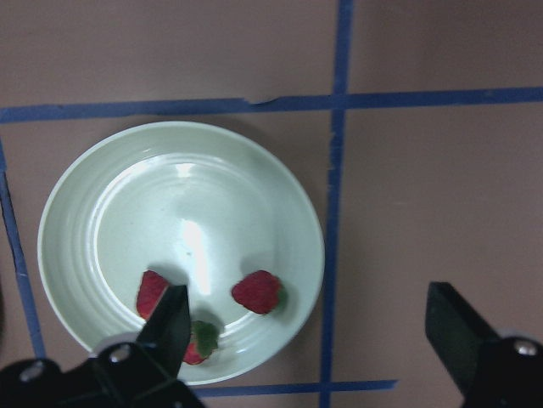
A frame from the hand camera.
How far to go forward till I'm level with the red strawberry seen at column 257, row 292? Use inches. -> 4.4
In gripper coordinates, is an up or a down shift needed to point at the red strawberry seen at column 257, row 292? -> down
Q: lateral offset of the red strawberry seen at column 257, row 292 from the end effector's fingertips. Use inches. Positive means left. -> +1.1
